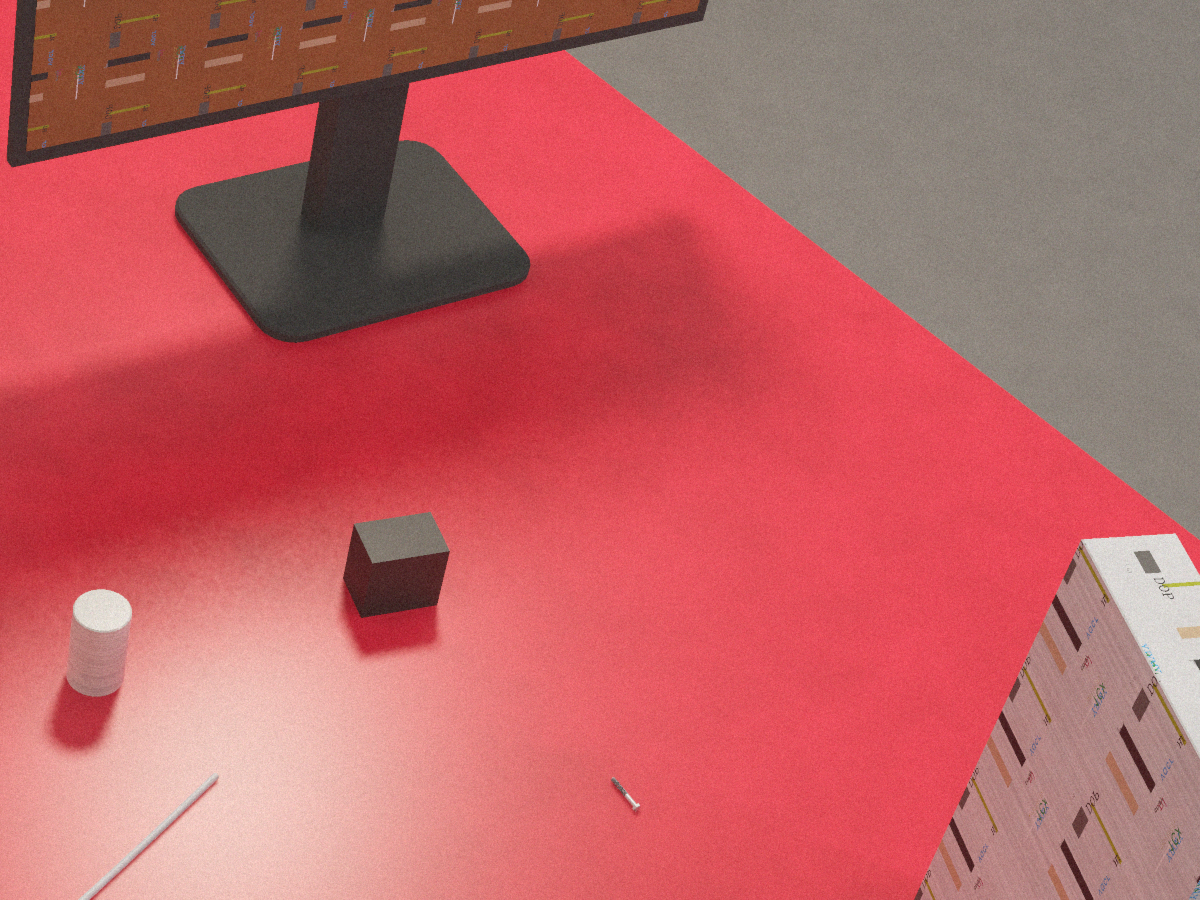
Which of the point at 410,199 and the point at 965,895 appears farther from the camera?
the point at 410,199

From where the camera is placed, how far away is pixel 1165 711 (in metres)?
1.281

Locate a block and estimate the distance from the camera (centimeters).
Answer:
(395, 564), 162.3 centimeters

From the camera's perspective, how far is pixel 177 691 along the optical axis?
1573mm

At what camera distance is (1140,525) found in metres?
1.862

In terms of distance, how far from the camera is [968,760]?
1.664 meters

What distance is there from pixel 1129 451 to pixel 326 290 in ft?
5.301

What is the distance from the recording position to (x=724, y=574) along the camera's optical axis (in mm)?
1741

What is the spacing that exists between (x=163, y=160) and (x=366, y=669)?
50.1 centimetres

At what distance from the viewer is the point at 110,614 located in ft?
5.019

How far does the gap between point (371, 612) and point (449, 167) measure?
45.9cm

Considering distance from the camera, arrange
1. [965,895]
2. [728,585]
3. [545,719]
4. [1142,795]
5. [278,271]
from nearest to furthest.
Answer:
[1142,795]
[965,895]
[545,719]
[728,585]
[278,271]

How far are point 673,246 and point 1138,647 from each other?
29.76 inches

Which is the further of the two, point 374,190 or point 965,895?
point 374,190

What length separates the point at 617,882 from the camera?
60.51 inches

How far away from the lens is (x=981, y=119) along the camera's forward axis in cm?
369.2

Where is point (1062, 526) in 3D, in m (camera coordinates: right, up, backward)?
(0.322, -0.053, -1.844)

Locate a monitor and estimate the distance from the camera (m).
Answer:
[353,192], 1.884 m

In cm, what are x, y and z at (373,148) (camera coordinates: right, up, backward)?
(-15.9, 21.2, -186.5)
